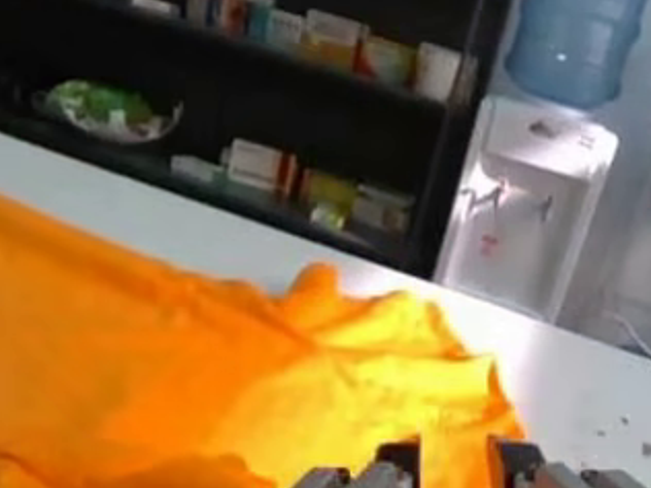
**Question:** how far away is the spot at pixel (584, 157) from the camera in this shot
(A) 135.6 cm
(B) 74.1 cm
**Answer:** A

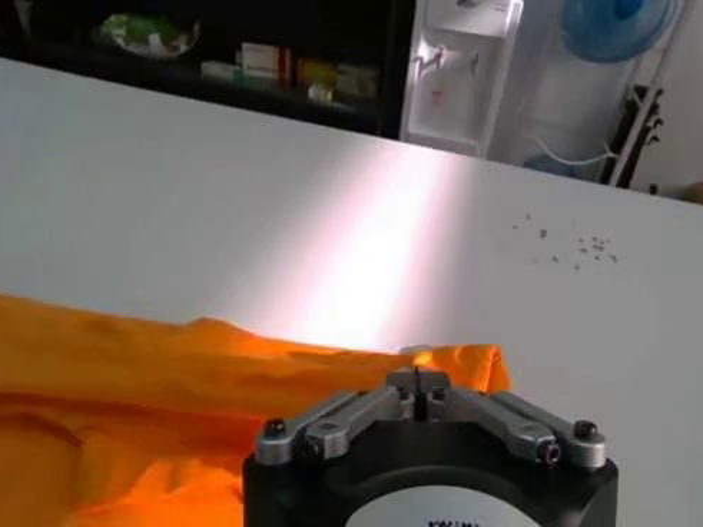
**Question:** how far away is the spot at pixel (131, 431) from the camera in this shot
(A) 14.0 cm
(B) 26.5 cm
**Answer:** B

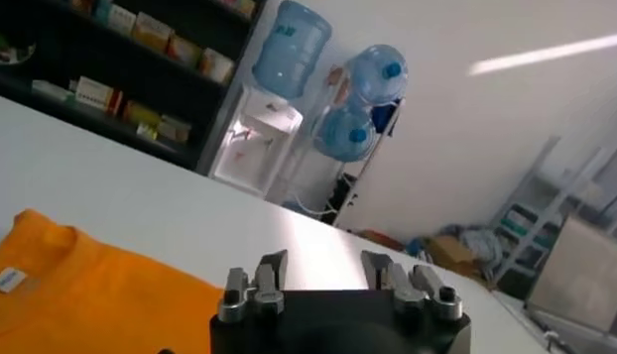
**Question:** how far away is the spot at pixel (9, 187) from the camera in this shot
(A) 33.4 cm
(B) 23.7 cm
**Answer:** A

